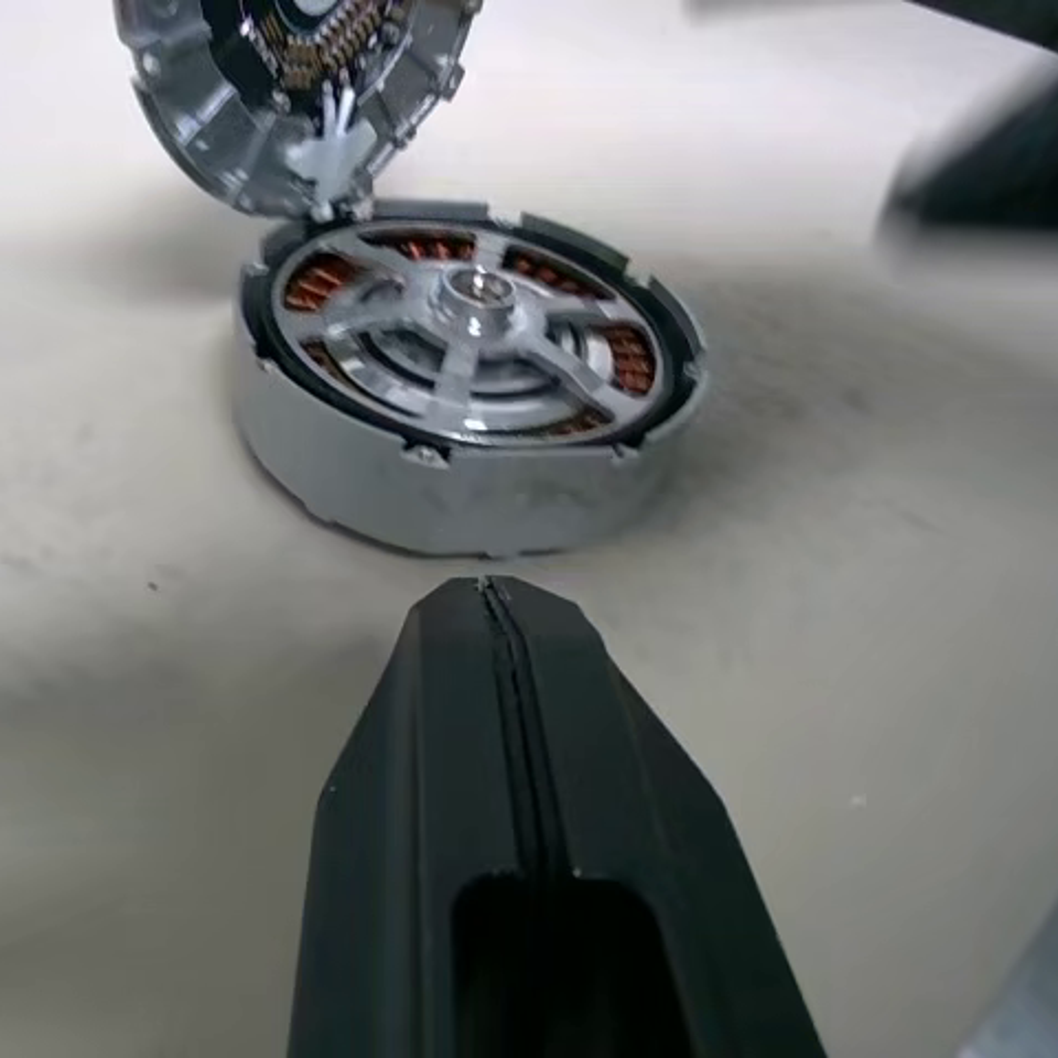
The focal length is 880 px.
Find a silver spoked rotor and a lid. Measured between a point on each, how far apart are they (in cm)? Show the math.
Silver spoked rotor: pixel (459, 331), depth ≈ 17.6 cm
Lid: pixel (283, 104), depth ≈ 18.3 cm
Offset across the image ≈ 6.2 cm
Depth offset = 18.3 - 17.6 = 0.7 cm
Straight-line distance = √(offset across the image² + depth offset²) = √(6.2² + 0.7²) = 6.2 cm
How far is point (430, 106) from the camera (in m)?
0.19
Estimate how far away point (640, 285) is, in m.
0.20
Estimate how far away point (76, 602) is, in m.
0.15
